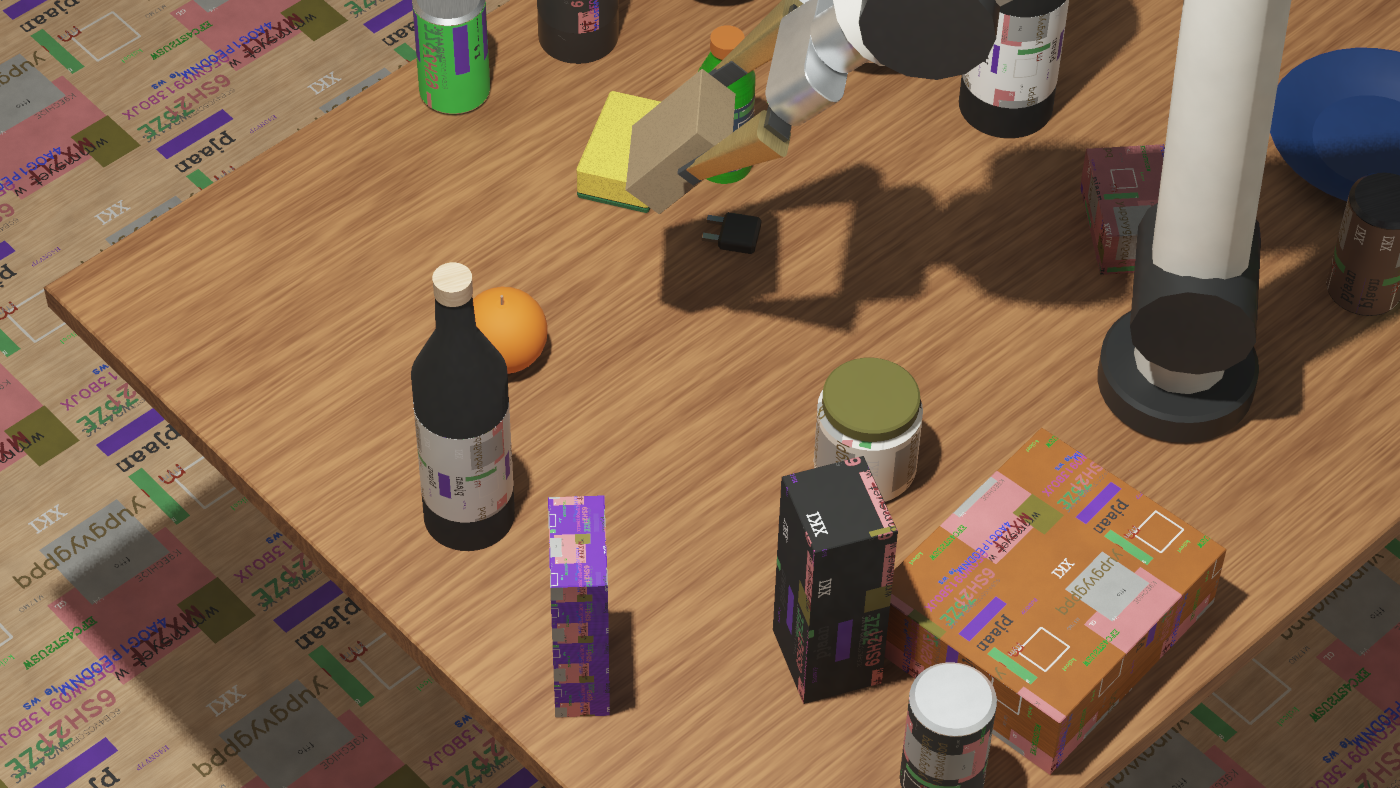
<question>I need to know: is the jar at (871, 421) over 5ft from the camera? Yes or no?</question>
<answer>yes</answer>
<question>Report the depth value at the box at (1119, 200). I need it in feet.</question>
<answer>9.1ft</answer>
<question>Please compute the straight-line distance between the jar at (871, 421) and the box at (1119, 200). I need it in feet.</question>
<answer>1.2ft</answer>
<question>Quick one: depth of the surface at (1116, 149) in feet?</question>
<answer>9.2ft</answer>
